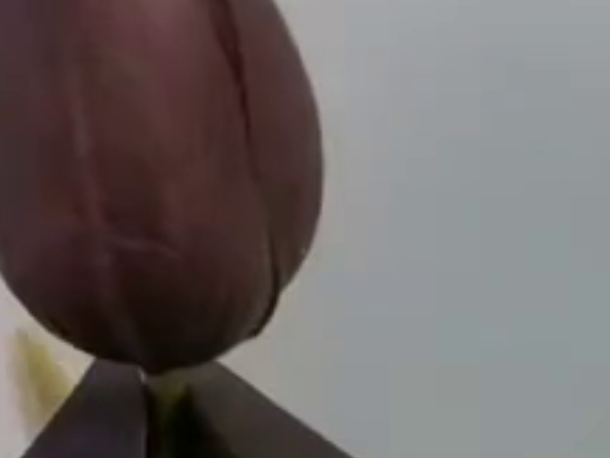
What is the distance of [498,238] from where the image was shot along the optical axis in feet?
0.589

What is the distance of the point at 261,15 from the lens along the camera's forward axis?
3.29 inches

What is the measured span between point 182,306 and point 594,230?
113mm

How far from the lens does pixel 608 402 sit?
178mm

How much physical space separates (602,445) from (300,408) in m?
0.054

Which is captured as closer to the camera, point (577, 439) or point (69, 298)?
point (69, 298)

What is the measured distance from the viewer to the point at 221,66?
3.07 inches

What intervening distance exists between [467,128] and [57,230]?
0.114 metres

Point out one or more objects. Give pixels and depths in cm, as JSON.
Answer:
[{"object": "dark tulip", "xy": [142, 125], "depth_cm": 7.5}]

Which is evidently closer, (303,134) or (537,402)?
(303,134)

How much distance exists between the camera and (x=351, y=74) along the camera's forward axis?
0.599 feet

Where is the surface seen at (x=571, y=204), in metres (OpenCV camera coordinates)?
(0.045, -0.004, 0.177)

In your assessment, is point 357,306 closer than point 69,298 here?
No

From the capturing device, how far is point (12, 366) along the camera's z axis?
19.9cm

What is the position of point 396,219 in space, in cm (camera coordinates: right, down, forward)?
(1.6, -0.2, 18.3)

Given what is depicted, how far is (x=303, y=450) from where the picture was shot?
80 mm

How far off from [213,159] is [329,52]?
0.359ft

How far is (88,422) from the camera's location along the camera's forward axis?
8.2cm
